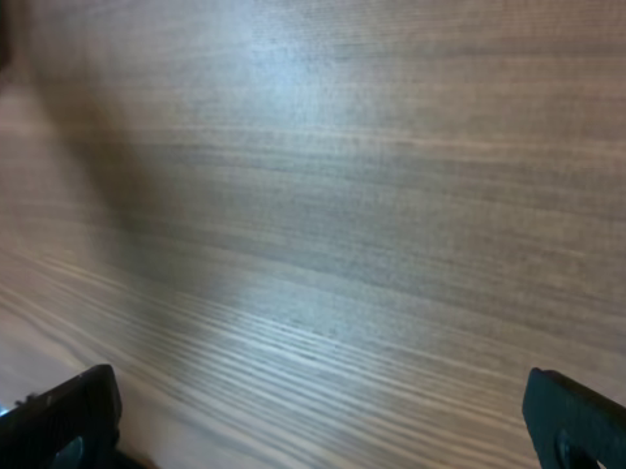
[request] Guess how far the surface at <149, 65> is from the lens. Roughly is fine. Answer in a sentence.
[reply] The depth of the surface at <149, 65> is 329 millimetres.
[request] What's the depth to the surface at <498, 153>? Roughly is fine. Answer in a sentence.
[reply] The distance between the lens and the surface at <498, 153> is 210 millimetres.
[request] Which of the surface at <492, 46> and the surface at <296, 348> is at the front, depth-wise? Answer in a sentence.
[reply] Between the surface at <296, 348> and the surface at <492, 46>, the nearer to the camera turns out to be the surface at <492, 46>.
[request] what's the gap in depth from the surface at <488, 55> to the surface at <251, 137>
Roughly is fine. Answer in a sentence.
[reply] The camera's distance to the surface at <251, 137> is greater than its distance to the surface at <488, 55> by 88 millimetres.
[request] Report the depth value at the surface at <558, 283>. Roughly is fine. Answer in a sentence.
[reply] In camera coordinates, the surface at <558, 283> has a depth of 208 millimetres.
